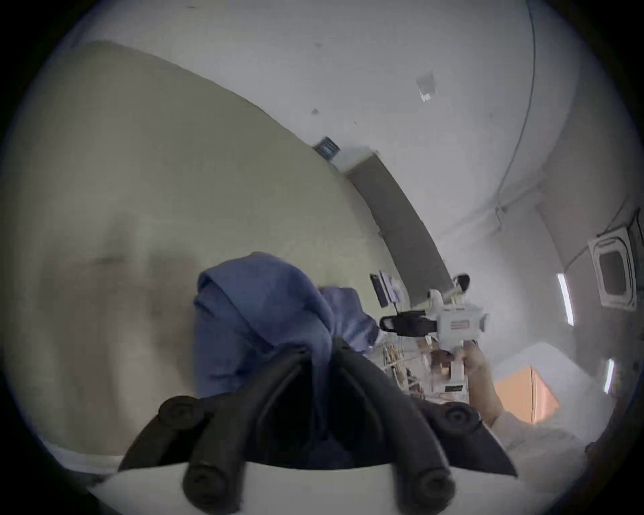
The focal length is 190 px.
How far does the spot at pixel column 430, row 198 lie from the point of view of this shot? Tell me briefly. Roughly 240.8 centimeters from the viewpoint.
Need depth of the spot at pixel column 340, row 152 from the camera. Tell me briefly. It's about 133.1 centimeters away.
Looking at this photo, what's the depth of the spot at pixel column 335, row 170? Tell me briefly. Roughly 137.8 centimeters from the viewpoint.
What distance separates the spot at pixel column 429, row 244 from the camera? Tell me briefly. 102.9 centimeters.
